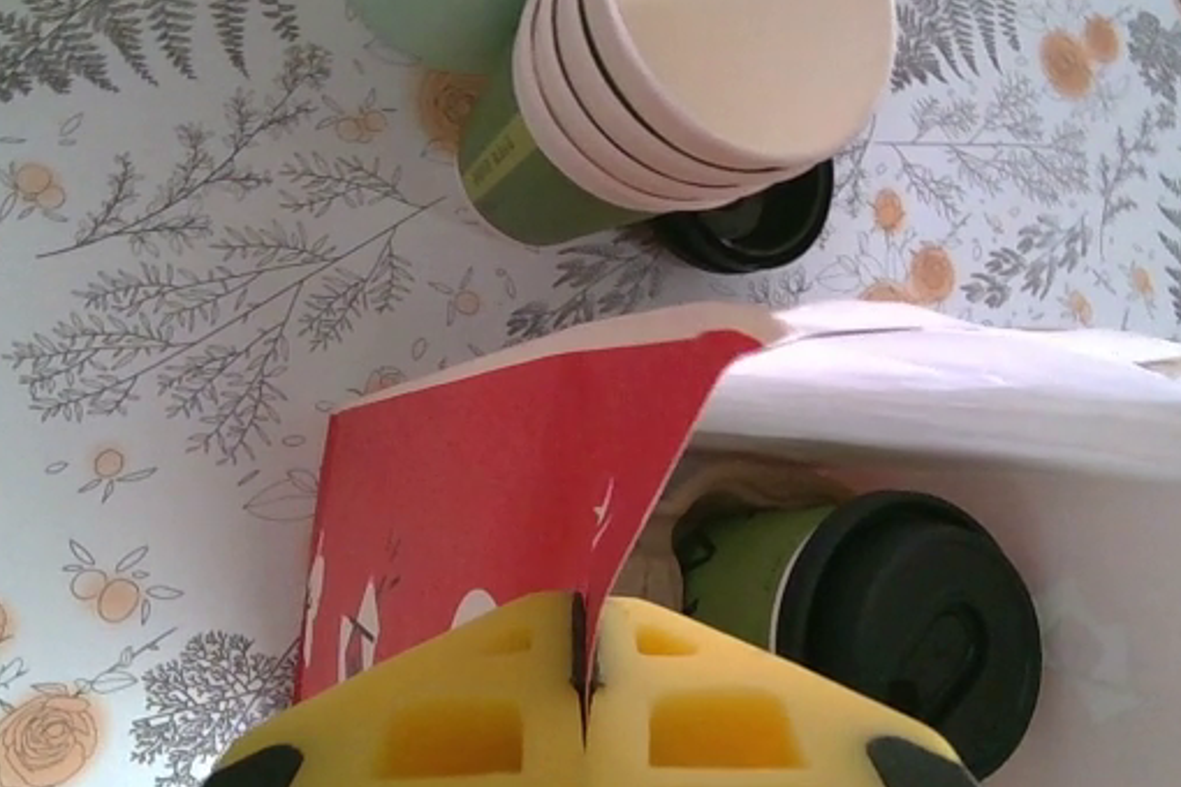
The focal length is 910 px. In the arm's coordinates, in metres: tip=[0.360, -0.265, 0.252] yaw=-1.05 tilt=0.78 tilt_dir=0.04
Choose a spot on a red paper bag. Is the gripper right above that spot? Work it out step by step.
Red paper bag: pixel (489, 498)
Where the gripper would land: (291, 558)
Gap right in the picture: about 0.001 m
Gap up in the picture: about 0.016 m
Picture right, in the arm's axes = (cos(yaw), sin(yaw)) = (cos(-1.05), sin(-1.05)) = (0.498, -0.867)
Picture up, in the arm's axes = (-sin(yaw), cos(yaw)) = (0.867, 0.498)
Move = gap right * picture right + gap up * picture up = 0.001 * (0.498, -0.867) + 0.016 * (0.867, 0.498) = (0.014, 0.007) m
New position = tip + move = (0.360, -0.265) + (0.014, 0.007) = (0.374, -0.258) m
Length of the move = sqrt(0.014^2 + 0.007^2) = 0.016 m
Lined up (within 0.02 m)? 0.016 < 0.02, so yes
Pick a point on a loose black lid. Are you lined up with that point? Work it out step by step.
Loose black lid: pixel (751, 218)
Where the gripper would land: (291, 558)
Gap right in the picture: about 0.176 m
Gap up in the picture: about 0.134 m
Picture right, in the arm's axes = (cos(yaw), sin(yaw)) = (cos(-1.05), sin(-1.05)) = (0.498, -0.867)
Picture up, in the arm's axes = (-sin(yaw), cos(yaw)) = (0.867, 0.498)
Move = gap right * picture right + gap up * picture up = 0.176 * (0.498, -0.867) + 0.134 * (0.867, 0.498) = (0.204, -0.086) m
New position = tip + move = (0.360, -0.265) + (0.204, -0.086) = (0.564, -0.351) m
Length of the move = sqrt(0.204^2 + (-0.086)^2) = 0.221 m
Lined up (within 0.02 m)? 0.221 >= 0.02, so no
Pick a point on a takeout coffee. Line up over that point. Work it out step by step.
Takeout coffee: pixel (906, 623)
Where the gripper would land: (291, 558)
Gap right in the picture: about 0.098 m
Gap up in the picture: about -0.009 m
Picture right, in the arm's axes = (cos(yaw), sin(yaw)) = (cos(-1.05), sin(-1.05)) = (0.498, -0.867)
Picture up, in the arm's axes = (-sin(yaw), cos(yaw)) = (0.867, 0.498)
Move = gap right * picture right + gap up * picture up = 0.098 * (0.498, -0.867) + (-0.009) * (0.867, 0.498) = (0.041, -0.089) m
New position = tip + move = (0.360, -0.265) + (0.041, -0.089) = (0.401, -0.354) m
Length of the move = sqrt(0.041^2 + (-0.089)^2) = 0.098 m
Lined up to begin with (within 0.02 m)? 0.098 >= 0.02, so no
